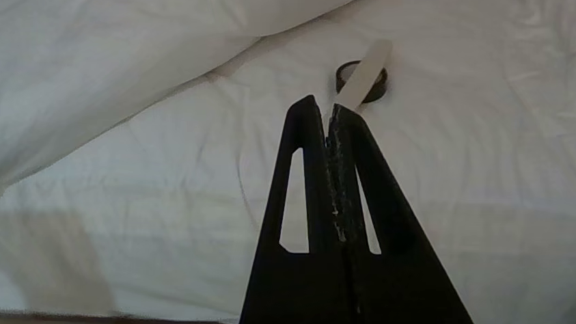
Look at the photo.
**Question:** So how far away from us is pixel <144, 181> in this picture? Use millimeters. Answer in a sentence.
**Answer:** The camera sees pixel <144, 181> at a depth of 433 mm.

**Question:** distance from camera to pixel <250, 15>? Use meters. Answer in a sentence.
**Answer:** The distance between the lens and pixel <250, 15> is 0.464 m.

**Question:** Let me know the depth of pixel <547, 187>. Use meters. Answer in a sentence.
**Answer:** The camera is separated from pixel <547, 187> by 0.409 m.

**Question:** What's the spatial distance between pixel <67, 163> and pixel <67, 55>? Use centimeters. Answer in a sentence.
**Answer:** The 3D distance between pixel <67, 163> and pixel <67, 55> comes to 10.5 cm.

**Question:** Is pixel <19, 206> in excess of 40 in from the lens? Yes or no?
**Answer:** No

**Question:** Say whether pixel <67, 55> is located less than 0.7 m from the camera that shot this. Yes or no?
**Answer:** Yes

